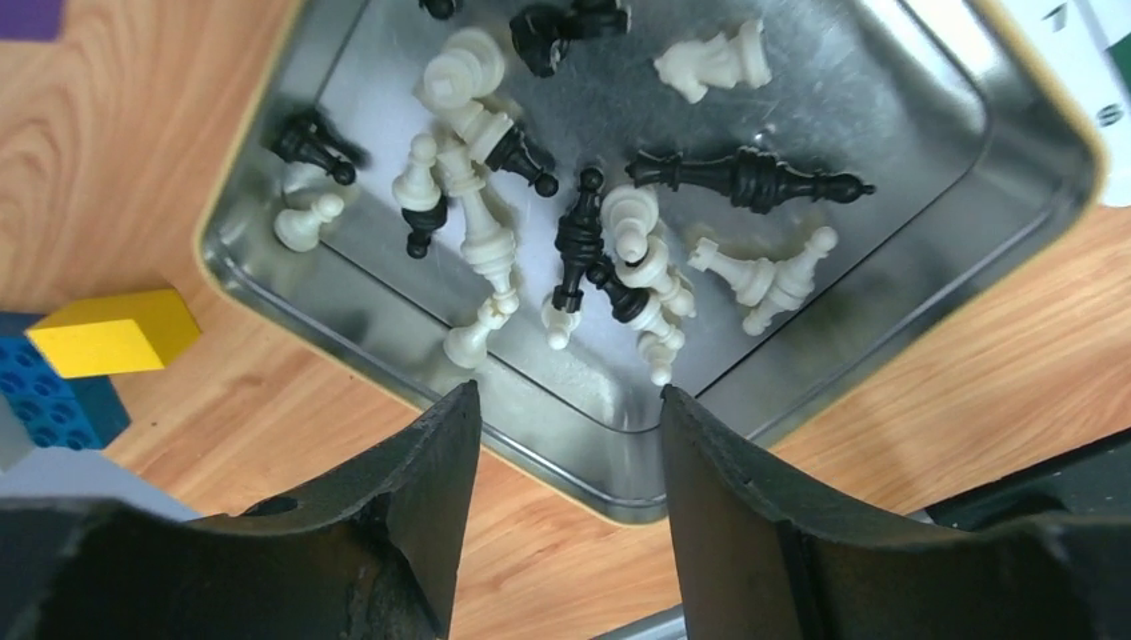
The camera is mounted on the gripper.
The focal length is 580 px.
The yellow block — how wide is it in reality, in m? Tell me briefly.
Roughly 0.031 m.

